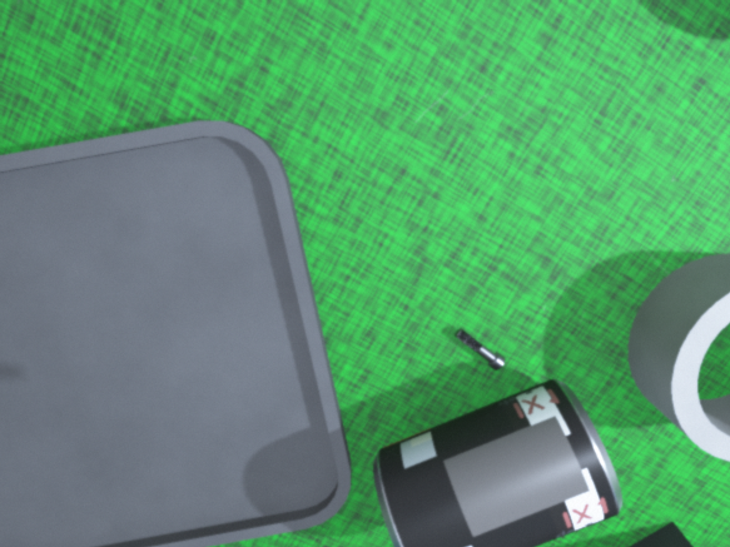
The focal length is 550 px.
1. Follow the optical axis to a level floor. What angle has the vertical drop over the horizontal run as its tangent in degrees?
77°
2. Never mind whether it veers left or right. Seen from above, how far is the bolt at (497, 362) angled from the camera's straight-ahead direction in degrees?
53°
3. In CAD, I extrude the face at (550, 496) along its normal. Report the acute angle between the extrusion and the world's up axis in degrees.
11°
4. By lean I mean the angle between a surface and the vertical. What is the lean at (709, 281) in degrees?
0°
